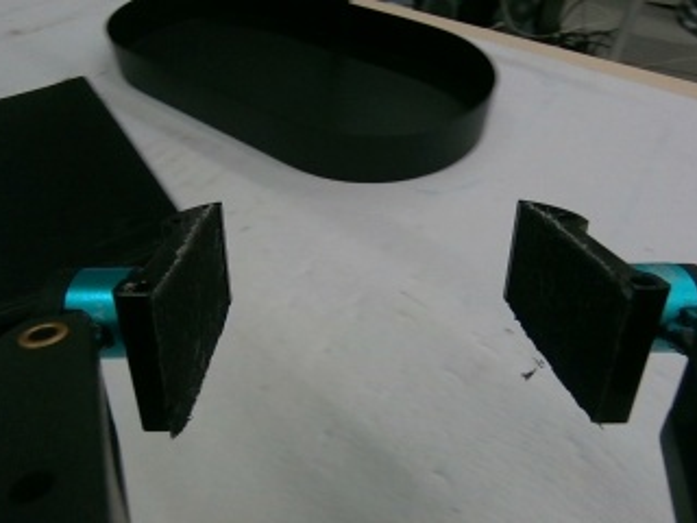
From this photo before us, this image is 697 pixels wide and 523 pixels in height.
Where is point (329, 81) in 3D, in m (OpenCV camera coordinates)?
(-0.013, -0.128, 0.336)

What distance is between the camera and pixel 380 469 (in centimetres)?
15.5

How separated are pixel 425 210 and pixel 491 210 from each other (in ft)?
0.110

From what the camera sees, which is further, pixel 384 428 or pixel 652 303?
pixel 384 428

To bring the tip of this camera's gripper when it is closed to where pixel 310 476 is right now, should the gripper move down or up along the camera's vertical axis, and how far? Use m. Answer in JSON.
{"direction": "down", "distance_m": 0.063}

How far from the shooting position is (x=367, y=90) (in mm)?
327

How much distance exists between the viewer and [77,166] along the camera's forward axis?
238mm

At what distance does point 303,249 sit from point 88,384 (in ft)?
0.544

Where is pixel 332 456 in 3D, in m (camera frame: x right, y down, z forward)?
(-0.005, 0.065, 0.157)

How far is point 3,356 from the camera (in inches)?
2.52

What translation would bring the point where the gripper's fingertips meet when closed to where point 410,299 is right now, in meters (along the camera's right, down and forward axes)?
(0.022, 0.010, 0.091)

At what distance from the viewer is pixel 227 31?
39.4 centimetres

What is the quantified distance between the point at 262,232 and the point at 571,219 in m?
0.158

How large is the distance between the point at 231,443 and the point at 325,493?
1.41 inches

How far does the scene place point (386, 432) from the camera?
16.3 cm

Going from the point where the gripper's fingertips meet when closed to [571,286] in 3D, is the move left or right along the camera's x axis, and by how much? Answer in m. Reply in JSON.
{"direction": "right", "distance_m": 0.037}

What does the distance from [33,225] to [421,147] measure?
0.188m

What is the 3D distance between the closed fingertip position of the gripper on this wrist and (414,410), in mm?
76

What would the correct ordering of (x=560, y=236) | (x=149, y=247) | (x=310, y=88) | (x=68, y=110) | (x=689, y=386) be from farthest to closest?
(x=310, y=88) → (x=68, y=110) → (x=149, y=247) → (x=560, y=236) → (x=689, y=386)

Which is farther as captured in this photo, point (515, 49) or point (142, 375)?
point (515, 49)

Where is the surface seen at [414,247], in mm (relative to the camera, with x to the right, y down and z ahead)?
(31, -7, 226)

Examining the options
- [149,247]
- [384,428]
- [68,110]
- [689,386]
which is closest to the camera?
[689,386]

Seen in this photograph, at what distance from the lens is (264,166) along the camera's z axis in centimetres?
26.7

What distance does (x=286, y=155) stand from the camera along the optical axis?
0.863 ft

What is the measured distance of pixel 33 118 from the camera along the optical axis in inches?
10.60

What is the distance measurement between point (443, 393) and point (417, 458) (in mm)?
26

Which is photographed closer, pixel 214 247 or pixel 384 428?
pixel 214 247
